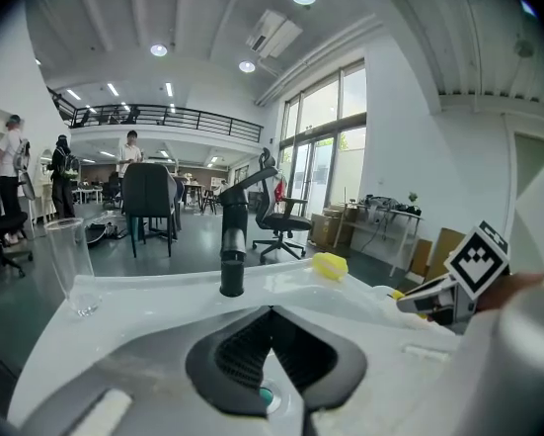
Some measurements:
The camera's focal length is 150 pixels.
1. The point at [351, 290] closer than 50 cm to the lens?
yes
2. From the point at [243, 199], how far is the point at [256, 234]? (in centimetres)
~217 cm
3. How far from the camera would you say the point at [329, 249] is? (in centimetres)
~216 cm
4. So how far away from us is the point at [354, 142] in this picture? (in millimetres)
~2801 mm
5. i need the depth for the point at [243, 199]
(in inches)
~9 in
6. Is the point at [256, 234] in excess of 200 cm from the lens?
yes
